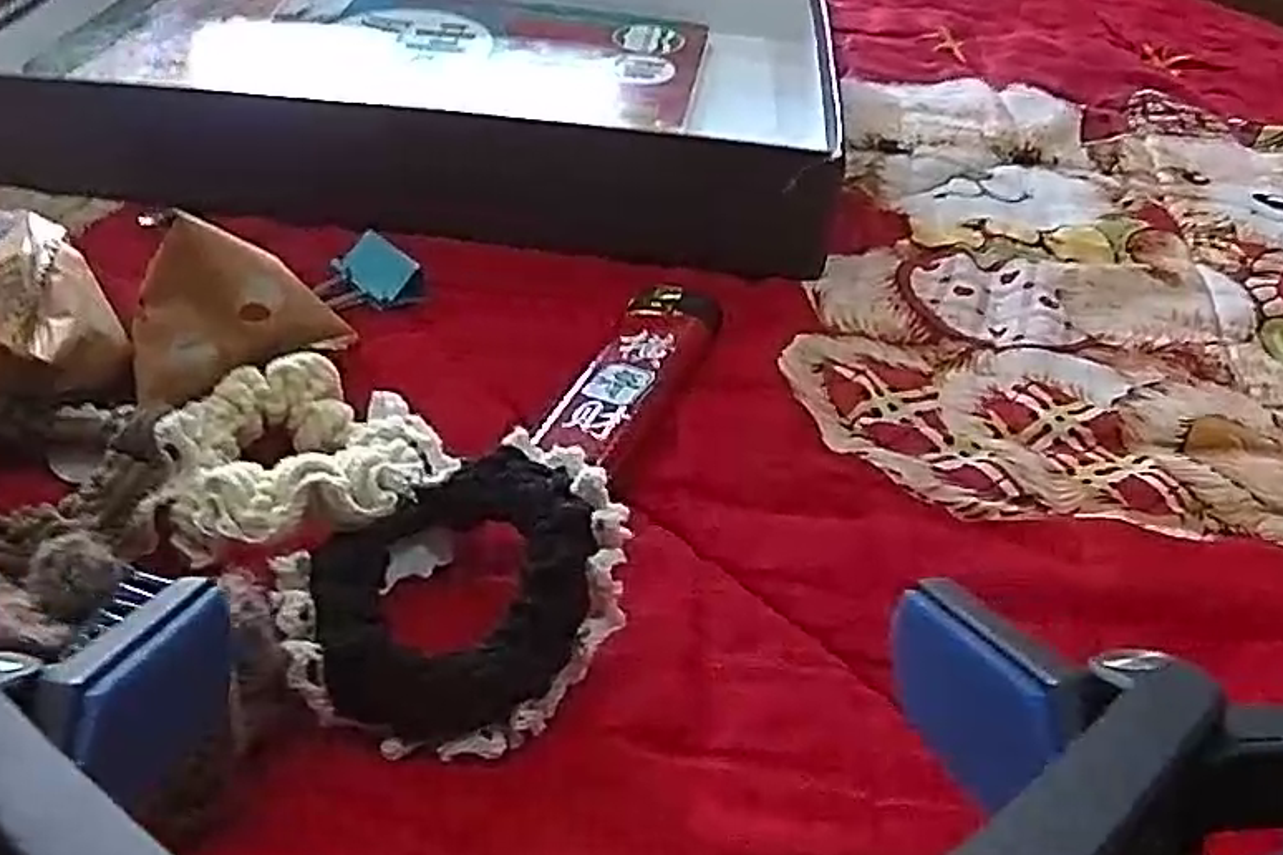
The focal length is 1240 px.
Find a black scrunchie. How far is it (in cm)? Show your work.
Pixel: (423, 698)
Edges: (325, 682), (593, 535)
Size in the image = sqrt((593 - 325)^2 + (682 - 535)^2) = 306 px
Physical size ≈ 5.6 cm
Distance = focal length * physical size / size in the image = 1240 * 5.6 / 306 = 22.7 cm
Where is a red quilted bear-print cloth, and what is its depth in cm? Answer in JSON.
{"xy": [736, 766], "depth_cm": 21.0}
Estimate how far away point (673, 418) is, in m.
0.299
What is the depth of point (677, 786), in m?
0.206
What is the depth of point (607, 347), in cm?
31.1
